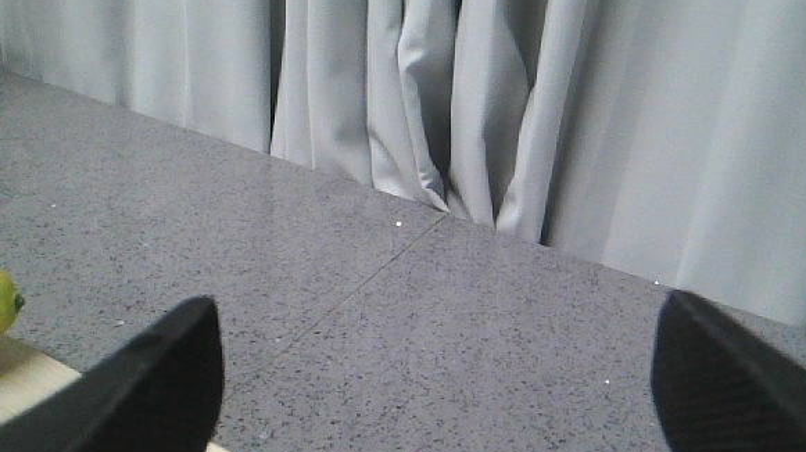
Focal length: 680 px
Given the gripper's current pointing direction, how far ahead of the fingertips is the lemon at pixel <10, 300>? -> Roughly 0.188 m ahead of the tips.
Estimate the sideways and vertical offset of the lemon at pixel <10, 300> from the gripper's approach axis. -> It's 0.208 m to the left and 0.109 m down.
